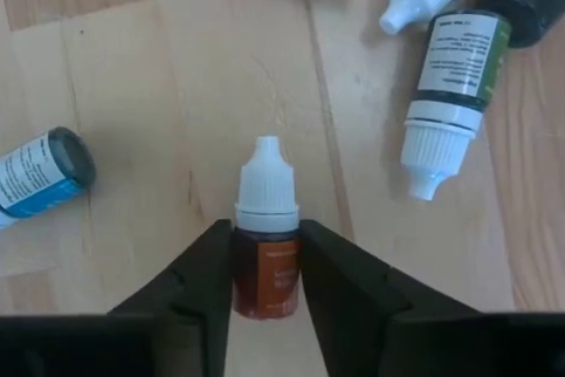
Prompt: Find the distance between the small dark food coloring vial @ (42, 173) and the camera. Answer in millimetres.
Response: Close to 99 mm.

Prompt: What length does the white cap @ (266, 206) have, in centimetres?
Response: It's 2.5 cm long.

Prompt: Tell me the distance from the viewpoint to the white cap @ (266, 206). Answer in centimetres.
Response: Close to 9.8 cm.

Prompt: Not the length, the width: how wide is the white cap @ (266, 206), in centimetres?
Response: roughly 1.4 cm

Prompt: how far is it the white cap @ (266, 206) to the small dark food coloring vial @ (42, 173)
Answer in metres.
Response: Best guess: 0.059 m.

